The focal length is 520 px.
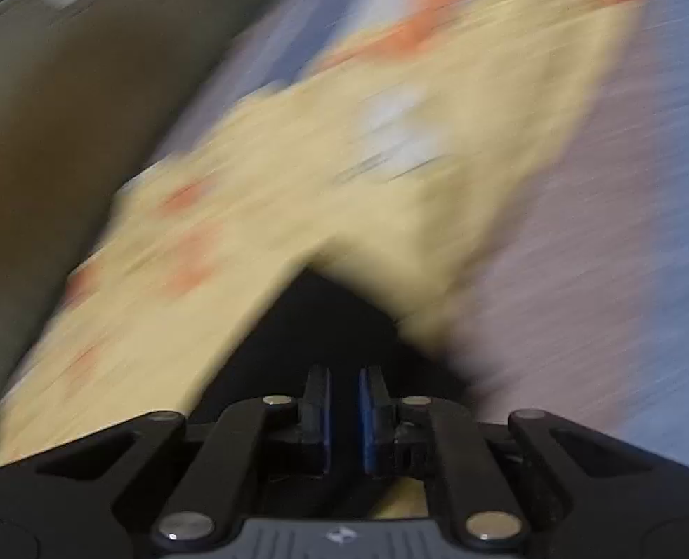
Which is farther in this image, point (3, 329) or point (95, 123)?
point (95, 123)

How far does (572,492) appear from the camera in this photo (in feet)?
0.20

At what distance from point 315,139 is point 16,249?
4.179 feet

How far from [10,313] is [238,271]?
4.143 ft

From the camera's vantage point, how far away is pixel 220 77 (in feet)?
4.62

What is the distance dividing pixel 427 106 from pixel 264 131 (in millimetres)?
214

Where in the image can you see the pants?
(317, 323)

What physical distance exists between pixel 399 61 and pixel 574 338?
0.24m

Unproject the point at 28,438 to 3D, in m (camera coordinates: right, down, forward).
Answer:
(-0.374, 0.193, 0.520)

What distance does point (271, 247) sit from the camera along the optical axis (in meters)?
0.30

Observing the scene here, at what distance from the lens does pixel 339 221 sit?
26.5cm

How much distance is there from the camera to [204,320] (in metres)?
0.31

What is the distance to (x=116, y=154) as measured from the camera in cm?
144.0

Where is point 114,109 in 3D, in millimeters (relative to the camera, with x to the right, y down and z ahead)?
(-708, -514, 1435)

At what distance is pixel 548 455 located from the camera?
73mm

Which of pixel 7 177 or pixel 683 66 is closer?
pixel 683 66

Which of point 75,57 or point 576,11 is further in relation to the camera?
point 75,57

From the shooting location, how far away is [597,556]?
0.05 meters
